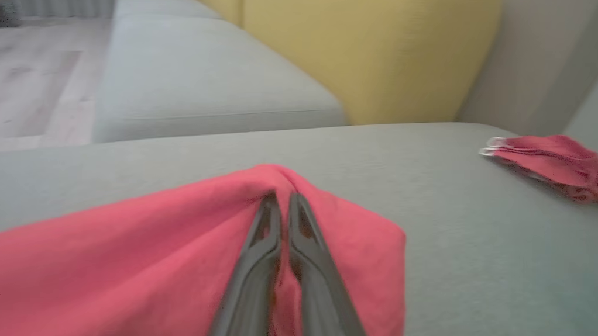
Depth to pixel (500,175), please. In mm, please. 432 mm
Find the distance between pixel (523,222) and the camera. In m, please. 0.343 m
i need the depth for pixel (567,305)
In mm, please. 259 mm
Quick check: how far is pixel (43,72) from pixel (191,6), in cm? 92.7 cm
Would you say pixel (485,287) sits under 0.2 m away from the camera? No
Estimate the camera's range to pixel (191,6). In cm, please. 174.9 cm
